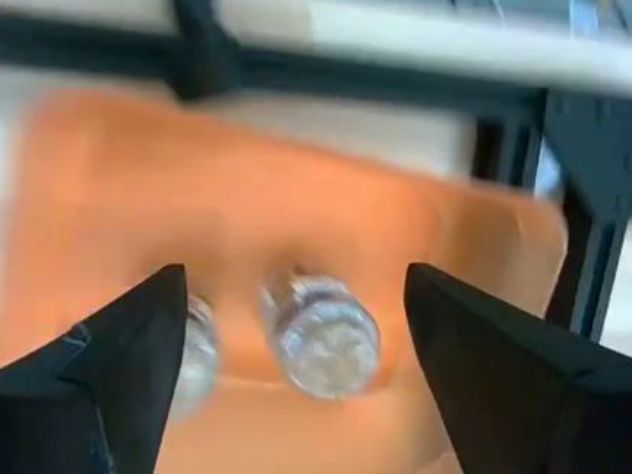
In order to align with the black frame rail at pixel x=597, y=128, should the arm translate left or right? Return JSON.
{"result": "right"}
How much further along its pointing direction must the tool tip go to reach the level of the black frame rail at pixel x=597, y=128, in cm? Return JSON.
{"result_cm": 11.1}
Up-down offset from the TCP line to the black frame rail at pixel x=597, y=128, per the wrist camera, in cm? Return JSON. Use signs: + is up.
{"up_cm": 1.6}
